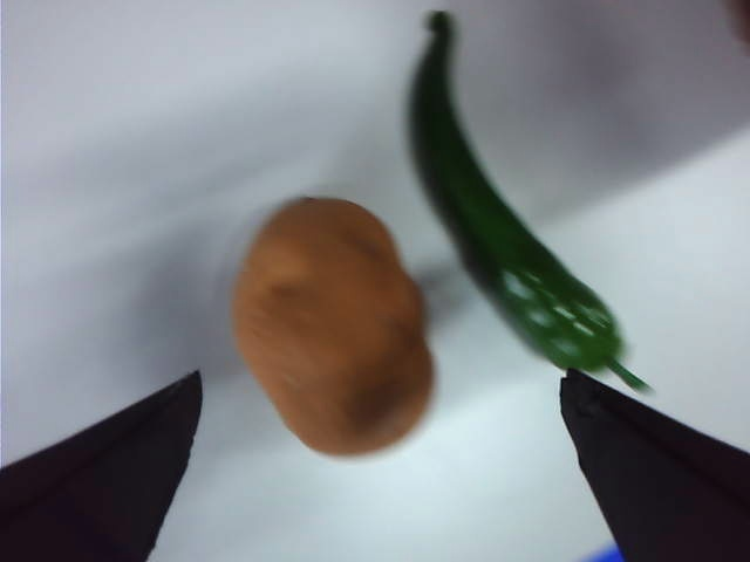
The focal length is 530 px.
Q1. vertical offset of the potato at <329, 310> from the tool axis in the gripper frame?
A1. 0.7 centimeters up.

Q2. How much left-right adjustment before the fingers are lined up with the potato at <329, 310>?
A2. 1.6 centimeters left.

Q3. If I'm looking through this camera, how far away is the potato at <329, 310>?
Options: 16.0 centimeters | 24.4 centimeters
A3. 16.0 centimeters

